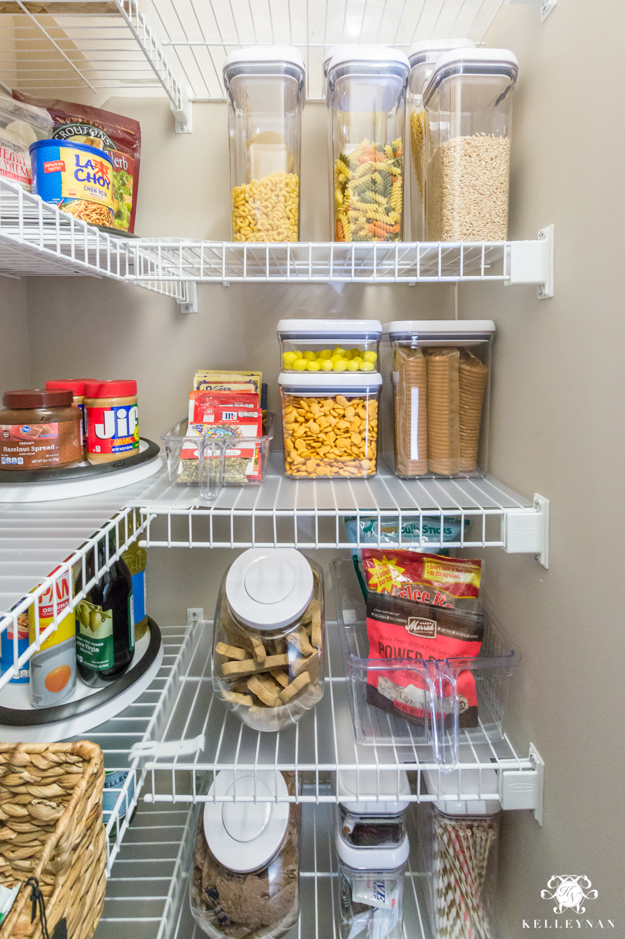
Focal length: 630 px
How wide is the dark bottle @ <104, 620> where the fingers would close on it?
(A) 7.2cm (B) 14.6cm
A
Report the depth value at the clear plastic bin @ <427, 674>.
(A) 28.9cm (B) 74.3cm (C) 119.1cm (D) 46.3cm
B
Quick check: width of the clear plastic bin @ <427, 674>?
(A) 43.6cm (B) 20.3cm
B
